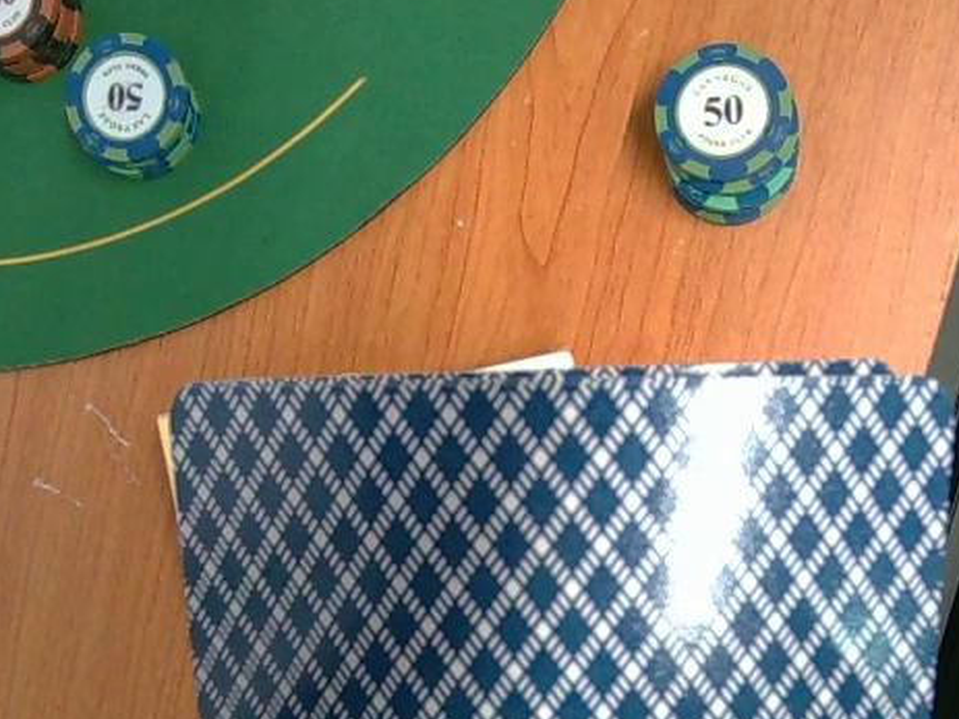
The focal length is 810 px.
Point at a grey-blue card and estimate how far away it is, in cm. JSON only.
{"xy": [564, 651], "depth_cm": 6.0}
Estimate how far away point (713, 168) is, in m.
0.236
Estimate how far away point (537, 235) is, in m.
0.259
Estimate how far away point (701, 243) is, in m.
0.255
